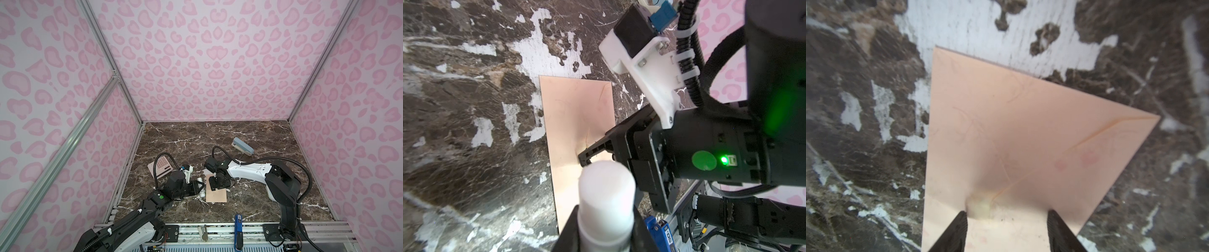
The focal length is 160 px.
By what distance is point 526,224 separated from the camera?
0.514 ft

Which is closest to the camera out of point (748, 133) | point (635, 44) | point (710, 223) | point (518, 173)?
point (748, 133)

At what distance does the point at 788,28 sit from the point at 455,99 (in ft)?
0.619

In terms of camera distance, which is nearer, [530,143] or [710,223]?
[530,143]

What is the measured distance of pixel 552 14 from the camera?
0.623ft

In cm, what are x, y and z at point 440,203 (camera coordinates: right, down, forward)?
(-11.7, 5.1, 11.8)

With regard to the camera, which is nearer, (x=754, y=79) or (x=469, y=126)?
(x=754, y=79)

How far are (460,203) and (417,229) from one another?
0.023 metres

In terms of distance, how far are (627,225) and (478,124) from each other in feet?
0.452

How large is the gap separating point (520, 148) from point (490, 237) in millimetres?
69

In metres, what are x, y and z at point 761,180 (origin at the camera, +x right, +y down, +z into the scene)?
(0.098, 0.032, 0.105)

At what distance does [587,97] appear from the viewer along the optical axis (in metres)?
0.217

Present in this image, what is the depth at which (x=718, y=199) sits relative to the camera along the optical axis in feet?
1.277

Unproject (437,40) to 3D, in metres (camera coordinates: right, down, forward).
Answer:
(-0.126, -0.060, 0.121)

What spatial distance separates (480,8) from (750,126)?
8.84 inches

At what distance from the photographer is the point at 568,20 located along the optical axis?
0.674 ft

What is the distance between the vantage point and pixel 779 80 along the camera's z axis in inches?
2.47

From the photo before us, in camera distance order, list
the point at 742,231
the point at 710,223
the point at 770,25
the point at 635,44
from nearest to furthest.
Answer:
the point at 770,25, the point at 635,44, the point at 742,231, the point at 710,223

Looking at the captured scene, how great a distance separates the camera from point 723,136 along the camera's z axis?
0.108 metres

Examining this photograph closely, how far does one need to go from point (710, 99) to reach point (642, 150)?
0.062 m

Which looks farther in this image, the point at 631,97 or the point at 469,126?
the point at 631,97

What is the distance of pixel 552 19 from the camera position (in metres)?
0.190

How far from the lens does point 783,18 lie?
5.1 centimetres
